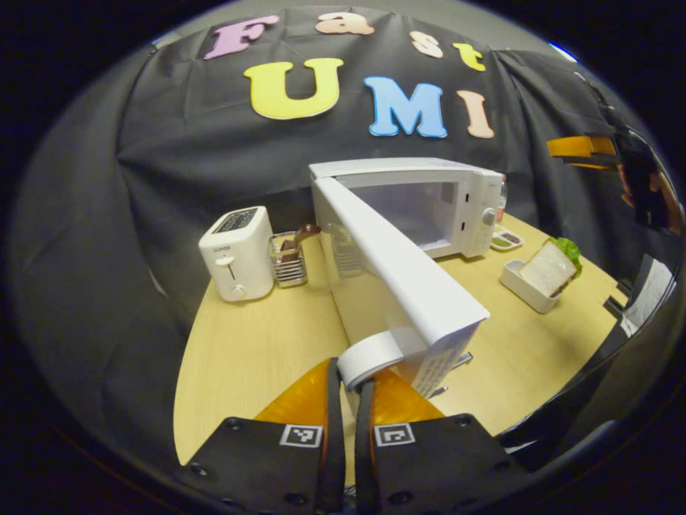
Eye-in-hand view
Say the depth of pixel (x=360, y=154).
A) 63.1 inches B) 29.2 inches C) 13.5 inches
B)
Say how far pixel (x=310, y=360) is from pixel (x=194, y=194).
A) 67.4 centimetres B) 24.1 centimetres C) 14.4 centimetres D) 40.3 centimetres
A)
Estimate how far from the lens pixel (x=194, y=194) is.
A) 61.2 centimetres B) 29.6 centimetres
A)
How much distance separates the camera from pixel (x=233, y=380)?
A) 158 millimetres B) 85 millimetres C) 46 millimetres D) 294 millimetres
D)
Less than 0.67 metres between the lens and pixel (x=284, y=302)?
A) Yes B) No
A)
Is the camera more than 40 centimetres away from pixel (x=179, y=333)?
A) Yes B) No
A)
